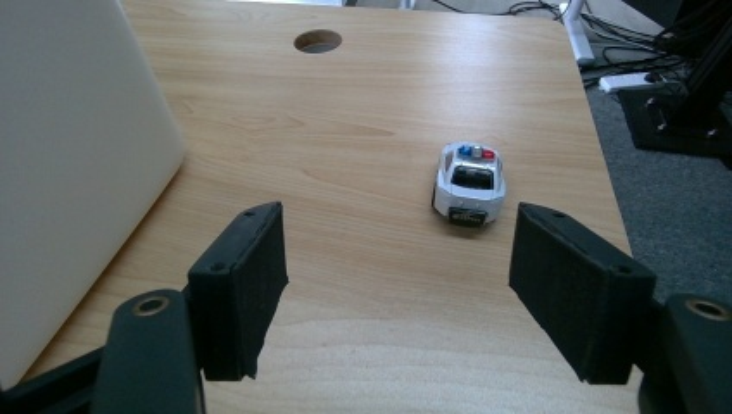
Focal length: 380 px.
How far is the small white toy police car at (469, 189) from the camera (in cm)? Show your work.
Physical span ≈ 4.8 cm
Edge pixels: (463, 225), (478, 143)
Span in the image = √((478 - 463)² + (225 - 143)²) = 83 px
Depth = focal length × physical span / span in the image = 380 × 4.8 / 83 = 22.0 cm
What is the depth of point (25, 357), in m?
0.17
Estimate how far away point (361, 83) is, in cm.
33.3
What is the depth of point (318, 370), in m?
0.18
